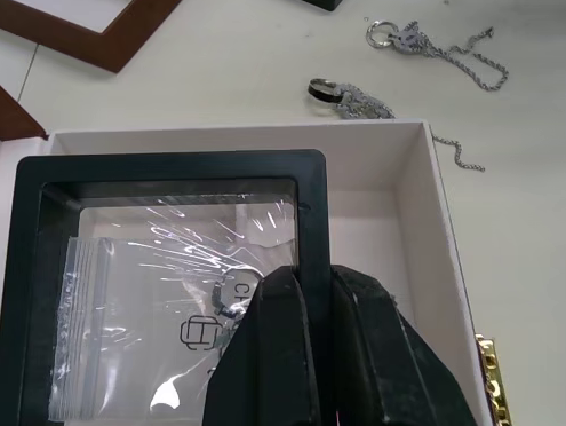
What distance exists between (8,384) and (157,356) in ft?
0.099

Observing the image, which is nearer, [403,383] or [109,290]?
[403,383]

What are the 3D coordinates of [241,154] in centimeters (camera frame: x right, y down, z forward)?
(-0.9, -1.3, 9.9)

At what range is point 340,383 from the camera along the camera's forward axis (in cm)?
8.0

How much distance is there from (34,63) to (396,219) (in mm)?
258

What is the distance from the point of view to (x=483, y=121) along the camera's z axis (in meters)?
0.269

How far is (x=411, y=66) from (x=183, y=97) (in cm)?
14.5

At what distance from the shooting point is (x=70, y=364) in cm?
9.7

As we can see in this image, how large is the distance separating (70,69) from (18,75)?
0.114 feet

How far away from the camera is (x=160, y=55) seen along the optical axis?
0.302 m

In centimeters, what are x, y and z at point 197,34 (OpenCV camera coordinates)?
(-5.8, -12.1, 31.1)

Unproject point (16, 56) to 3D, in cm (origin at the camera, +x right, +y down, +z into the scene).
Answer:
(-18.2, -10.6, 30.6)

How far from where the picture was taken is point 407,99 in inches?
10.96

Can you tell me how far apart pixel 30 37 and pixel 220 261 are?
29.0 cm

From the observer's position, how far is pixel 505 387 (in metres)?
0.196

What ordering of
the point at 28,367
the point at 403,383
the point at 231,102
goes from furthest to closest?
the point at 231,102 → the point at 28,367 → the point at 403,383

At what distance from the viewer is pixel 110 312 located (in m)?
0.102

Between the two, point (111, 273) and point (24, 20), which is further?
point (24, 20)

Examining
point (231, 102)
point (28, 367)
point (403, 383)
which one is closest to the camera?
point (403, 383)

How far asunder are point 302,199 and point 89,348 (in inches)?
2.29

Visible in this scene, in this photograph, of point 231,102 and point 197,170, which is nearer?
point 197,170

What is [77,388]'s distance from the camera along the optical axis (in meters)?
0.096

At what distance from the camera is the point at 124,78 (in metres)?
0.293
